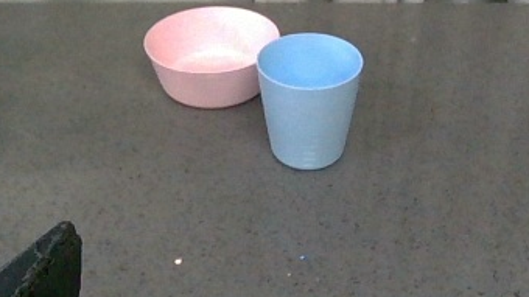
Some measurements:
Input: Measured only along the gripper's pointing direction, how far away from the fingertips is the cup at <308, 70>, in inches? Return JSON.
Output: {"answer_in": 14.0}
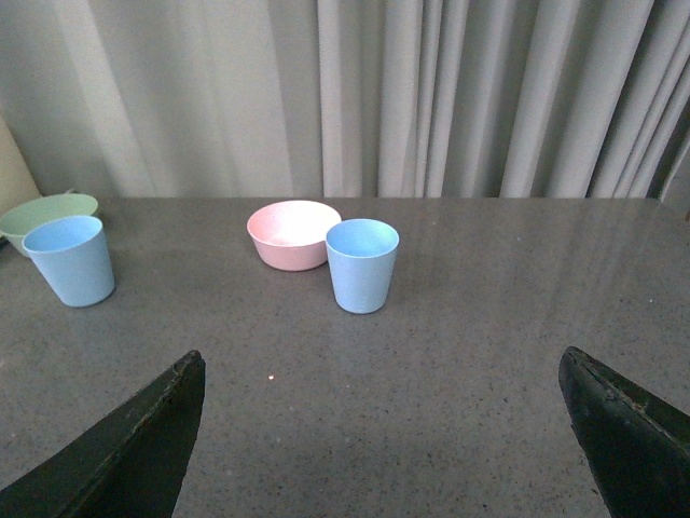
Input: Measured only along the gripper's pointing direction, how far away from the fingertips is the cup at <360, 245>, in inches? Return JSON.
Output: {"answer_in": 13.9}
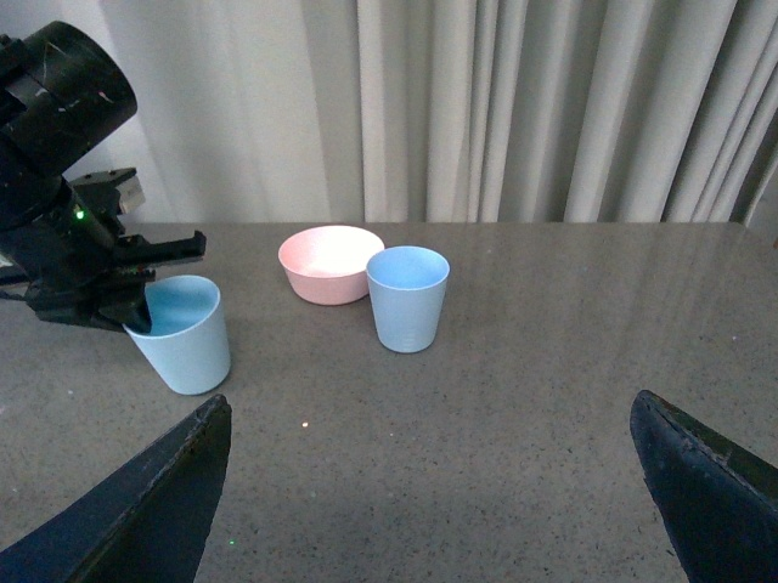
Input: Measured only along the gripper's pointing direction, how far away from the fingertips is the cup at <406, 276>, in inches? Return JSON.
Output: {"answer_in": 14.0}
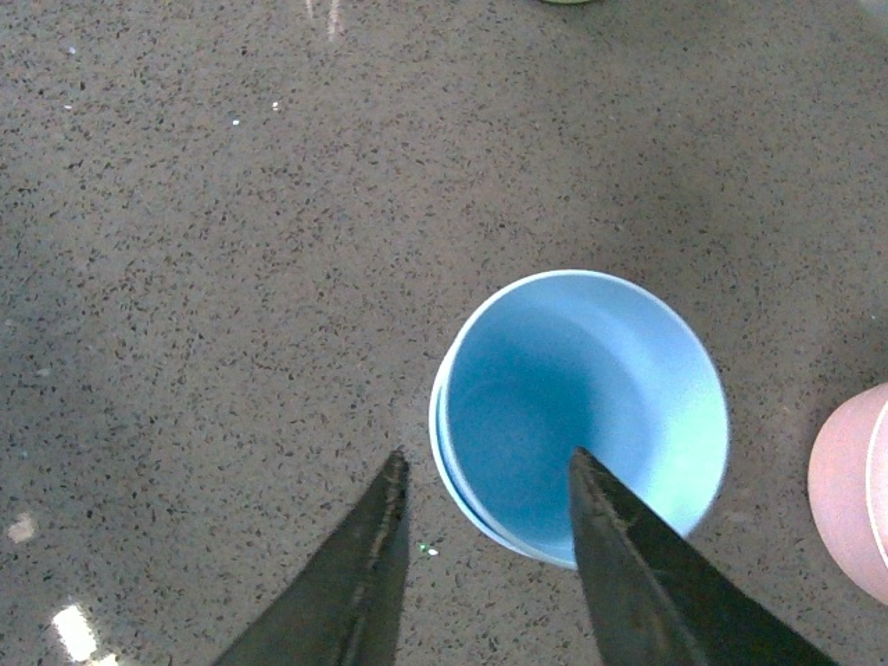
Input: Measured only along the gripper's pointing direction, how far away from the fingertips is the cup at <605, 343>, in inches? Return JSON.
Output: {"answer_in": 3.0}
